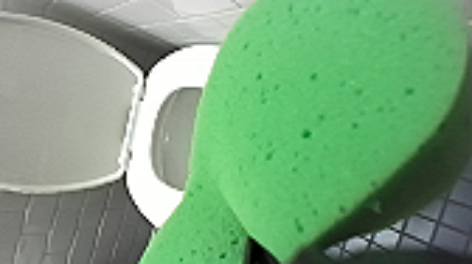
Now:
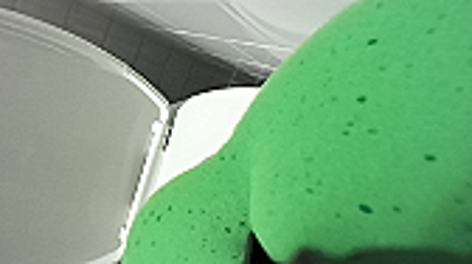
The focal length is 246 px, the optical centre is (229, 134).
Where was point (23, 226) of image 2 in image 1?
[56, 150]
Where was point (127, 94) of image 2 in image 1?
[115, 68]
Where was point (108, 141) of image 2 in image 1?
[105, 98]
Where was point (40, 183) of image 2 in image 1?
[65, 124]
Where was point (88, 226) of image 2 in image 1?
[95, 154]
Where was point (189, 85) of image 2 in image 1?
hidden
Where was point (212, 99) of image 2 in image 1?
[165, 63]
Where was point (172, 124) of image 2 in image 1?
[146, 86]
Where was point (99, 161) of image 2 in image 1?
[100, 111]
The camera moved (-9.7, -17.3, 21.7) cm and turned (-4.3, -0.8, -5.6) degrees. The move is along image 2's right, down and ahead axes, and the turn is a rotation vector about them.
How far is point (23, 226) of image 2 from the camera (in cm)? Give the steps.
In image 1: (56, 150)
Lens distortion: small
Without the rotation = (56, 150) rotated by (4.3, 0.8, 5.6) degrees = (61, 115)
Parallax in y = 115 - 226 = -111 px
Pixels from centre = 115 - 134 = -19 px
Depth = (focal length × move down - pixels from centre × move ahead) / parallax = (246 × (-17.3) - (-19) × 21.7) / (-111) = (-4255.8 - (-412.3)) / (-111) = -3843.5 / (-111) = 34.6 cm
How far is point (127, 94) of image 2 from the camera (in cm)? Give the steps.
In image 1: (115, 68)
Lens distortion: small
Without the rotation = (115, 68) rotated by (4.3, 0.8, 5.6) degrees = (124, 37)
Parallax in y = 37 - 94 = -57 px
Pixels from centre = 37 - 134 = -97 px
Depth = (focal length × move down - pixels from centre × move ahead) / parallax = (246 × (-17.3) - (-97) × 21.7) / (-57) = (-4255.8 - (-2104.9)) / (-57) = -2150.9 / (-57) = 37.7 cm
